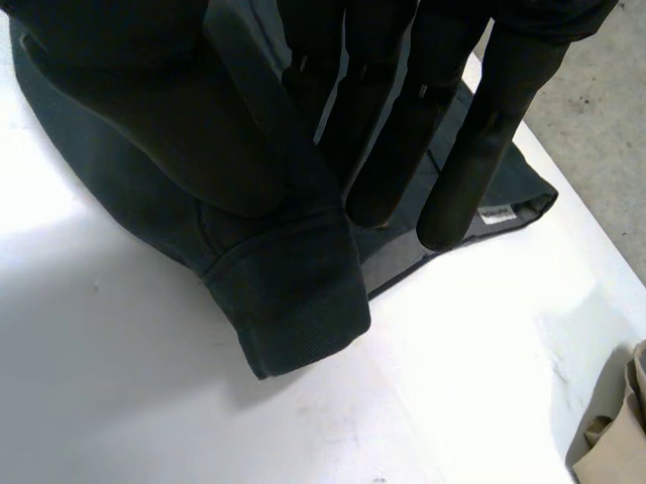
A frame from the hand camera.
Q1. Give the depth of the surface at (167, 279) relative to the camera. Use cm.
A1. Roughly 15.2 centimeters from the viewpoint.

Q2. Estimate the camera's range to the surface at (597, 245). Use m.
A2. That's 0.515 meters.

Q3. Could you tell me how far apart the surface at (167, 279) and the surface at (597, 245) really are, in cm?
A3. Close to 55.6 centimeters.

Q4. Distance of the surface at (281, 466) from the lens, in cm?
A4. 14.3 centimeters.

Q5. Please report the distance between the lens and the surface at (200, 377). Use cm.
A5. 14.2 centimeters, roughly.

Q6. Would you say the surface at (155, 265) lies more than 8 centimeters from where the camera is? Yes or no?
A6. Yes

